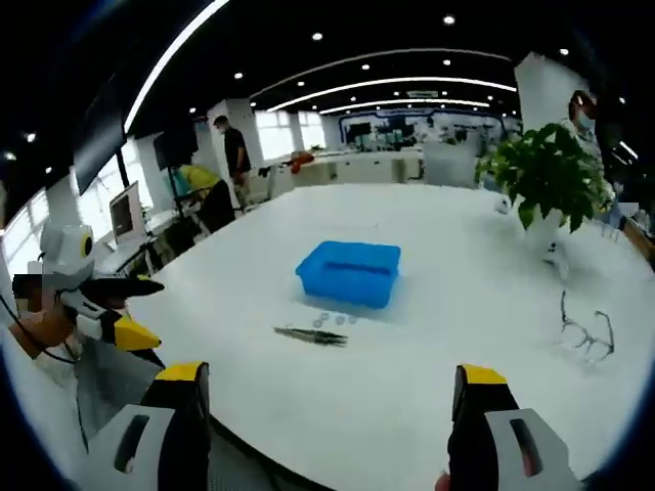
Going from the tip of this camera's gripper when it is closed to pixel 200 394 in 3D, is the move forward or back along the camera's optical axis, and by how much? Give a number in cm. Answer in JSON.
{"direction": "back", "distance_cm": 7.6}

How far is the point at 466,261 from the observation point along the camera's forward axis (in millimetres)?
381

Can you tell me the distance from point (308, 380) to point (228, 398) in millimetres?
103

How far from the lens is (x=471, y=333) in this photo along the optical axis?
0.805 ft

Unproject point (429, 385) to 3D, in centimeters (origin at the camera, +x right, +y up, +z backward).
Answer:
(11.3, -14.2, -20.0)

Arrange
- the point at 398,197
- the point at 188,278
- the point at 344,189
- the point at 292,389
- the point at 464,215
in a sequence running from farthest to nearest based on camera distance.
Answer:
the point at 344,189, the point at 398,197, the point at 464,215, the point at 188,278, the point at 292,389

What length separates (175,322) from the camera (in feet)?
0.99

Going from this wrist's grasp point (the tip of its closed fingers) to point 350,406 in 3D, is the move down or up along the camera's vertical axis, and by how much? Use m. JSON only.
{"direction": "down", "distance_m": 0.094}

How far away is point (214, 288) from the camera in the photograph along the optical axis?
0.38 m

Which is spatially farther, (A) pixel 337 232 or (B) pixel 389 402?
(A) pixel 337 232

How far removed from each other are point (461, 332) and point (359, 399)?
0.17 metres

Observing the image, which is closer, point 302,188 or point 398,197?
point 398,197

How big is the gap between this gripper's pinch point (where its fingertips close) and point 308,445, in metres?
0.13

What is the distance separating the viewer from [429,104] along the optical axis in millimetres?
3505

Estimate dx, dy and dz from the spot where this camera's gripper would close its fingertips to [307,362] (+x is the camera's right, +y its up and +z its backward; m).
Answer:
(-0.032, -0.063, -0.119)

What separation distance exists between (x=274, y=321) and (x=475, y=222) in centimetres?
58.9

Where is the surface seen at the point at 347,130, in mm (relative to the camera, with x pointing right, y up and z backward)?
(379, 2917, -4171)

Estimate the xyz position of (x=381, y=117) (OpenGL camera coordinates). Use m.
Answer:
(1.144, 3.252, -3.988)

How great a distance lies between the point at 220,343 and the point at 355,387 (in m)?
0.20

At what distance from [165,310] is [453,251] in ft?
2.00

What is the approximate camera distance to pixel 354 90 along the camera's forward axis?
344.7 cm

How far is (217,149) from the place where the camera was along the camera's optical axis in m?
2.12

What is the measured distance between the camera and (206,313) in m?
0.32

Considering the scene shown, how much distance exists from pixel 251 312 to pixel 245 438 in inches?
7.74

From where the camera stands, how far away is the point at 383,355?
24.4cm

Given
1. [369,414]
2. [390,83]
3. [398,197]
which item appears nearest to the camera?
[369,414]

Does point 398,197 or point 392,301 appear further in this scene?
point 398,197
